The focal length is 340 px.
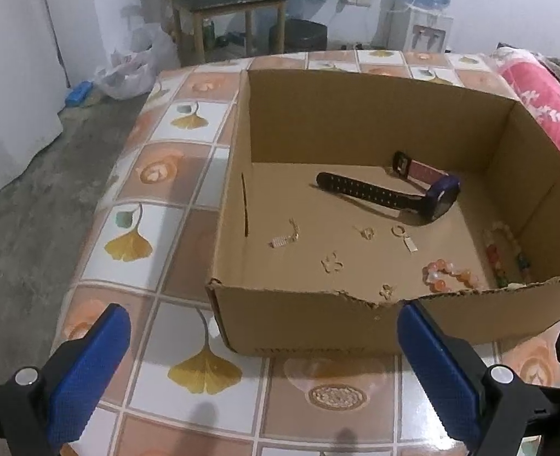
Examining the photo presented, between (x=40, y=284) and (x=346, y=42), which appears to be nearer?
(x=40, y=284)

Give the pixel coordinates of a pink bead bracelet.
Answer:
(449,276)

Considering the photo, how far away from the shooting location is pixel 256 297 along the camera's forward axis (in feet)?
0.495

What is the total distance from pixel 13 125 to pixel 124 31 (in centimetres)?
77.4

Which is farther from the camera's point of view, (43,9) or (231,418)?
(43,9)

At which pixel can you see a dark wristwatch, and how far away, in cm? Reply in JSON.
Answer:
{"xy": [394, 194], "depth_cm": 30.3}

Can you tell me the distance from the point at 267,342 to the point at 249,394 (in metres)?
0.049

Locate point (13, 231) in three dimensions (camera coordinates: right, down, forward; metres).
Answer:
(-0.872, 0.021, 0.851)

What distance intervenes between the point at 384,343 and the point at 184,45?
160.3 cm

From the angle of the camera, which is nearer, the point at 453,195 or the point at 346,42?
the point at 453,195

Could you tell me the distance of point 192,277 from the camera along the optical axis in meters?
0.275

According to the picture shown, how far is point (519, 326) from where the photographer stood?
210mm

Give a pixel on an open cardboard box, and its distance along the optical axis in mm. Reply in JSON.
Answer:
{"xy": [307, 320], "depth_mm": 172}

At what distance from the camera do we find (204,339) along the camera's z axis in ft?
0.793

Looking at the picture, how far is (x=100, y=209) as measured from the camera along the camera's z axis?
1.112 ft

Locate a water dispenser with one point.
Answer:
(422, 2)

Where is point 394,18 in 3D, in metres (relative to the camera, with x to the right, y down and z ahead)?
(0.648, -1.137, 1.517)

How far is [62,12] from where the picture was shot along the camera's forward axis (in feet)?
3.493

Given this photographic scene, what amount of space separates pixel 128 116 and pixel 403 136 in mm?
1222

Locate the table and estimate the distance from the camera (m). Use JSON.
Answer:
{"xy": [208, 414], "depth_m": 0.206}

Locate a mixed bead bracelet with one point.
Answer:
(507, 252)

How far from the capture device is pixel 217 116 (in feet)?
1.383

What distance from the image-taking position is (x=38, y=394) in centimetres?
5.7
